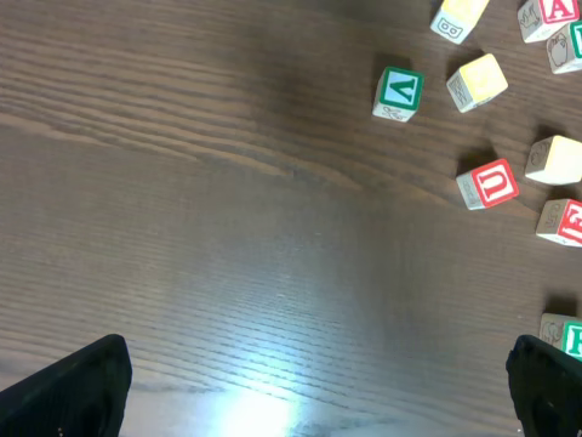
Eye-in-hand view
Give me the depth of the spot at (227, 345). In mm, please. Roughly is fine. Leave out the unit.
323
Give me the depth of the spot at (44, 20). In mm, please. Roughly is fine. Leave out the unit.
339
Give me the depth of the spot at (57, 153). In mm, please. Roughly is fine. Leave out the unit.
334
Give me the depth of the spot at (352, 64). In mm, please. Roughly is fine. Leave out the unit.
327
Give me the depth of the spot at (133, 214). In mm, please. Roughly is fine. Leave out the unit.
329
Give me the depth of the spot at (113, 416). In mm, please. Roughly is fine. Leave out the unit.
94
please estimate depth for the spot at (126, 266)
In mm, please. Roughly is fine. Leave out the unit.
328
